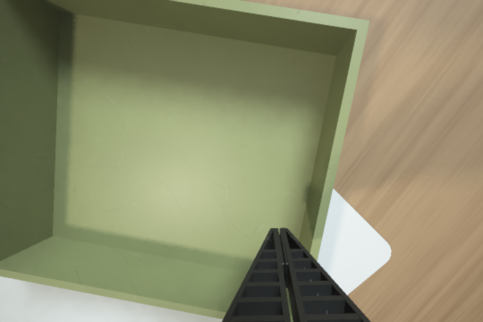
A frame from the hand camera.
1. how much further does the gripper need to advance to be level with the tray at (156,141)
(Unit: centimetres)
It's 5.3 centimetres.
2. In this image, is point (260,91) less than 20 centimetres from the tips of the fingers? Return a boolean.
true
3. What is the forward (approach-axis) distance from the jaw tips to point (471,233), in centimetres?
About 4.0 centimetres along the axis.
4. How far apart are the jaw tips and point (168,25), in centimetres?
About 16.5 centimetres.
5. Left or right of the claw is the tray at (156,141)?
Left for the tray at (156,141).
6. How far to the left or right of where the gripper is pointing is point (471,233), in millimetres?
Roughly 159 millimetres to the right.
